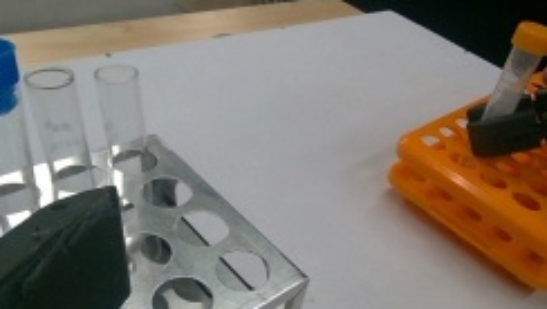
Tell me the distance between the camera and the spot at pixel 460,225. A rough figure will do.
The estimated depth of the spot at pixel 460,225 from the camera is 289 mm.
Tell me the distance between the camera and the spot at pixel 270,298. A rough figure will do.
The estimated depth of the spot at pixel 270,298 from the camera is 158 mm.
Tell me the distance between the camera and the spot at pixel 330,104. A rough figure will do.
The estimated depth of the spot at pixel 330,104 from the camera is 427 mm.
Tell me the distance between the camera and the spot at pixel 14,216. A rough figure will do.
The estimated depth of the spot at pixel 14,216 from the camera is 170 mm.
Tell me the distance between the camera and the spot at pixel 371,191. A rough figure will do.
The estimated depth of the spot at pixel 371,191 from the camera is 335 mm.
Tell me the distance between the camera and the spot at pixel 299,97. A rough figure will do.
The estimated depth of the spot at pixel 299,97 from the camera is 427 mm.
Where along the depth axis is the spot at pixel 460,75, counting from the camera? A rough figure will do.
In this image, the depth of the spot at pixel 460,75 is roughly 527 mm.
